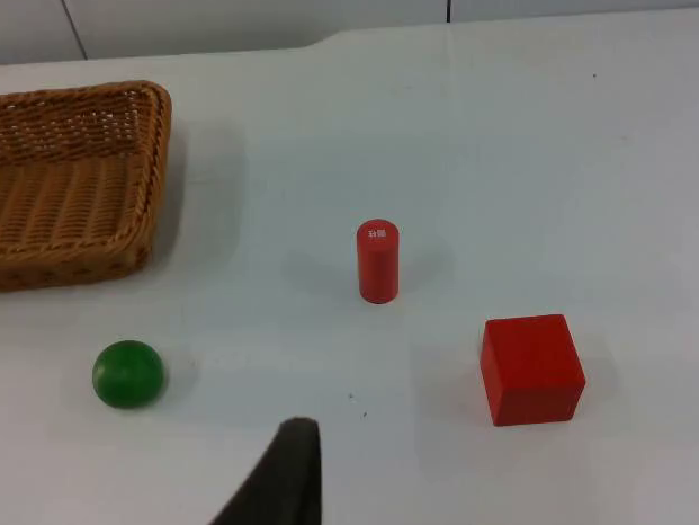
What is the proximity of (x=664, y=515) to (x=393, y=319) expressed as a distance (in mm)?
204

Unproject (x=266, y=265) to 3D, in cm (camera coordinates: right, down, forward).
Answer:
(-6.4, 0.2, 52.9)

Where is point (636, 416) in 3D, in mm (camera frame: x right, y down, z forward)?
(177, 95, 424)

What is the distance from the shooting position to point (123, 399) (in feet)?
1.404

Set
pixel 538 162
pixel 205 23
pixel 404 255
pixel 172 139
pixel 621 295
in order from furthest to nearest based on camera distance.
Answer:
pixel 205 23 → pixel 172 139 → pixel 538 162 → pixel 404 255 → pixel 621 295

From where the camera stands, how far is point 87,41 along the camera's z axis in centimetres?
76.8

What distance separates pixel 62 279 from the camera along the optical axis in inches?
20.45

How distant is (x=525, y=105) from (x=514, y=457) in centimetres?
35.3

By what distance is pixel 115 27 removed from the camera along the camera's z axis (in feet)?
2.488

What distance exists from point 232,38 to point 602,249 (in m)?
0.474

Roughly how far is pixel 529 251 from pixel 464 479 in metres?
0.191

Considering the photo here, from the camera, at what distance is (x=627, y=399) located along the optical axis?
0.433m

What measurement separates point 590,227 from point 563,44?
0.255 m

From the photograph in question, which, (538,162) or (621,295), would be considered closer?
(621,295)

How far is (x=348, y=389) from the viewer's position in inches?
17.74

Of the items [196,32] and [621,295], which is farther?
[196,32]

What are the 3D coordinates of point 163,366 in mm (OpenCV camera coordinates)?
(-128, 72, 472)

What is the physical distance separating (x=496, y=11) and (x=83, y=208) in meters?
0.479

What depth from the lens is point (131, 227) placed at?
1.580 ft

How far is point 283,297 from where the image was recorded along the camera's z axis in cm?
50.6

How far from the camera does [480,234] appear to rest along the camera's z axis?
535 millimetres

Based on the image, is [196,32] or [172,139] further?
[196,32]

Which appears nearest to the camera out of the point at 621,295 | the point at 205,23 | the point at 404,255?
the point at 621,295
